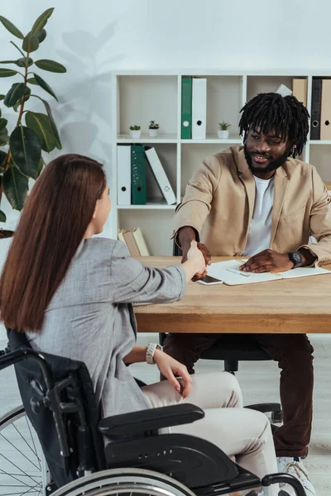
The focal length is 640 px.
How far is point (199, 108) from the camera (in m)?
3.359
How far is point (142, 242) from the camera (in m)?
3.635
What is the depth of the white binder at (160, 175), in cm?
347.1
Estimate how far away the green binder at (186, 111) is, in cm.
336.7
